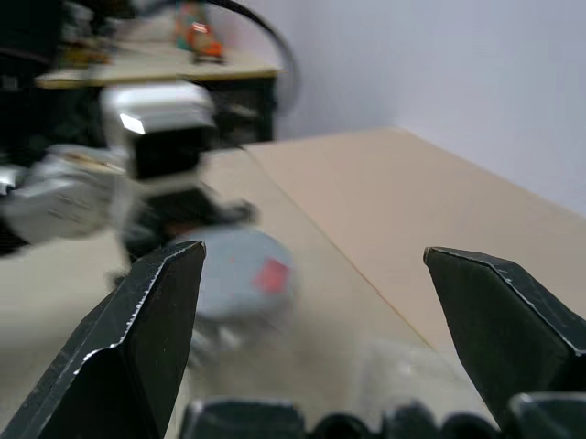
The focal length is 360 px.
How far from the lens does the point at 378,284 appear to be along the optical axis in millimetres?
409

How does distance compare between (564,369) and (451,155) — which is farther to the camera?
(451,155)

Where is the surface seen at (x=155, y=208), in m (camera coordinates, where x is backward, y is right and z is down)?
(-0.199, -0.073, -0.005)

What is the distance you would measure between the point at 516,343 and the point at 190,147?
168mm

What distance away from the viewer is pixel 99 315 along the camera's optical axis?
0.06m

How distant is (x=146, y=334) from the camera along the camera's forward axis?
63 millimetres

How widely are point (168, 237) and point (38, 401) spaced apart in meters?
0.14

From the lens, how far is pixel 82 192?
0.816ft

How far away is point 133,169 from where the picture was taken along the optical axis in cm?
18.6

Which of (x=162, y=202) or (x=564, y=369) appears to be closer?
(x=564, y=369)

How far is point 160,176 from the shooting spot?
197mm

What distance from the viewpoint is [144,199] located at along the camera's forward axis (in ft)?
0.67

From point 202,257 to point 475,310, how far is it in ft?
0.23

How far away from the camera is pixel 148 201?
0.20 metres

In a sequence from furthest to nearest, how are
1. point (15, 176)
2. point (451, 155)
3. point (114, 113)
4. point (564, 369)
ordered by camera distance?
point (451, 155), point (15, 176), point (114, 113), point (564, 369)

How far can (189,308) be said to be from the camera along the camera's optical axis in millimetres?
88

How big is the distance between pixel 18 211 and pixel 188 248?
0.694 ft

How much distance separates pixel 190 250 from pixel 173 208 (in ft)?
0.38

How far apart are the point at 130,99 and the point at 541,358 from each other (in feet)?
0.61

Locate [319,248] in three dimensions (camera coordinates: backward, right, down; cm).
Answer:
(-46.4, 3.9, 3.9)

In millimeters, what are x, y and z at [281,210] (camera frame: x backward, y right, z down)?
(-537, -10, -11)

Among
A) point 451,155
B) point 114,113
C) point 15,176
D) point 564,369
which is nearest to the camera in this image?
point 564,369
